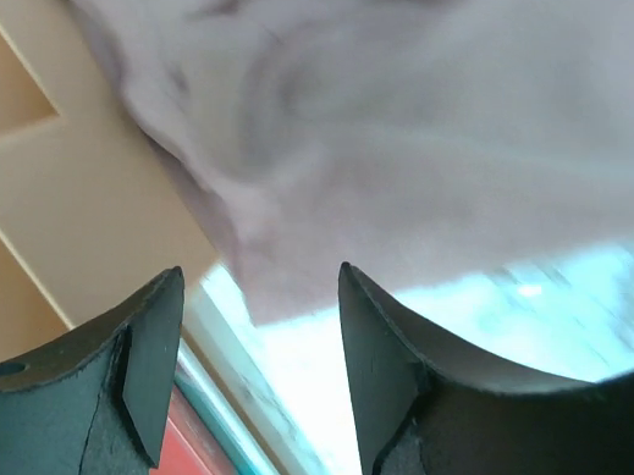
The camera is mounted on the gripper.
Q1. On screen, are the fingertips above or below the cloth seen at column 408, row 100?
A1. Below.

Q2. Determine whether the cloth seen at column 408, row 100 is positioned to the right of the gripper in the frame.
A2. yes

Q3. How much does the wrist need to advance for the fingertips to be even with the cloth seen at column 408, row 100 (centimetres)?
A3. Roughly 4.6 centimetres.

